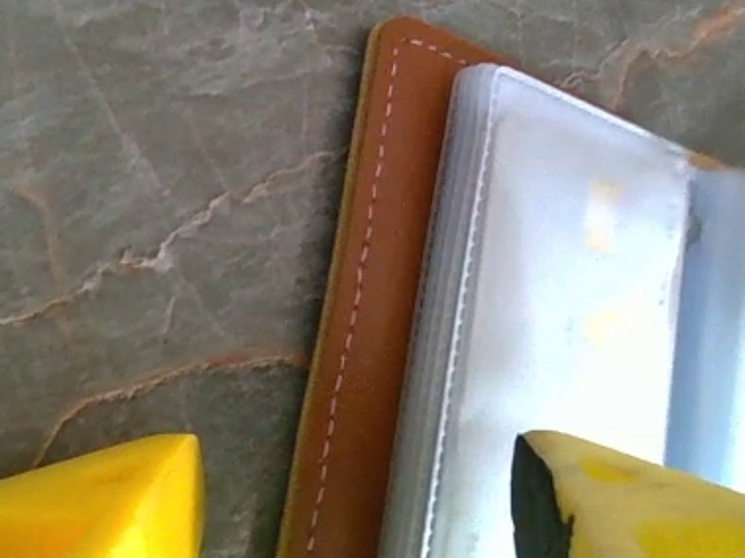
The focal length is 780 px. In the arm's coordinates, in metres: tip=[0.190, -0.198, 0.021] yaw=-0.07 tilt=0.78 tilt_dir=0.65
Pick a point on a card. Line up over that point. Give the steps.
Card: pixel (590, 285)
Where the gripper would land: (296, 452)
Gap right in the image ≈ 0.047 m
Gap up in the image ≈ 0.020 m
Image right, in the arm's axes = (cos(yaw), sin(yaw)) = (cos(-0.07), sin(-0.07)) = (0.998, -0.070)
Image up, in the arm's axes = (-sin(yaw), cos(yaw)) = (0.070, 0.998)
Move = gap right * image right + gap up * image up = 0.047 * (0.998, -0.070) + 0.020 * (0.070, 0.998) = (0.048, 0.017) m
Target = tip + move = (0.190, -0.198) + (0.048, 0.017) = (0.238, -0.181) m
Distance to move = sqrt(0.048^2 + 0.017^2) = 0.051 m
Lined up already (within 0.02 m)? 0.051 >= 0.02, so no
